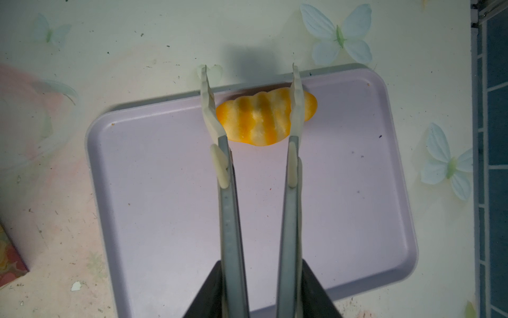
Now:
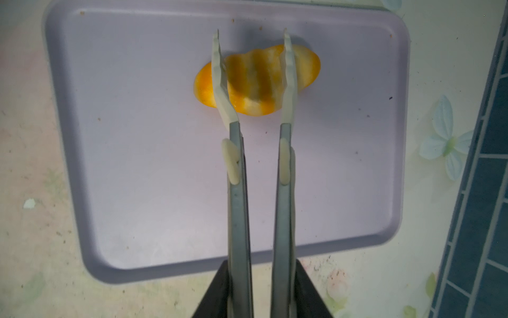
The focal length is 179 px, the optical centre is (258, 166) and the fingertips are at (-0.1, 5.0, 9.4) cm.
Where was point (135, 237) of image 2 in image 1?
[165, 304]
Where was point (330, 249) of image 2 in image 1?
[351, 292]
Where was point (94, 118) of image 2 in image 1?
[125, 204]
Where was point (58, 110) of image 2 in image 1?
[97, 203]
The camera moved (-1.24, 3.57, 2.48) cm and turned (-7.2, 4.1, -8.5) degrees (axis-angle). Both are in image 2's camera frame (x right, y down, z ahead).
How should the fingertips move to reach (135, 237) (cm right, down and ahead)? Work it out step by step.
In image 1: (165, 304)
Lens distortion: small, but non-square pixels can throw off triangulation
Estimated depth ≈ 19.9 cm
Right of the camera ≈ -13.7 cm
Down from the camera ≈ 7.3 cm
From the fingertips = (right, down, depth) - fingertips = (-13.7, 7.3, 19.9) - (-0.1, 5.0, 9.4) = (-13.6, 2.3, 10.5) cm
If I closed now, would that point be between the fingertips? no
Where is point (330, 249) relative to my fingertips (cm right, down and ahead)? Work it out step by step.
In image 1: (351, 292)
Lens distortion: small, but non-square pixels can throw off triangulation
Estimated depth ≈ 23.5 cm
Right of the camera ≈ 9.4 cm
Down from the camera ≈ 10.2 cm
From the fingertips = (right, down, depth) - fingertips = (9.4, 10.2, 23.5) - (-0.1, 5.0, 9.4) = (9.5, 5.2, 14.1) cm
If I closed now, would that point be between the fingertips? no
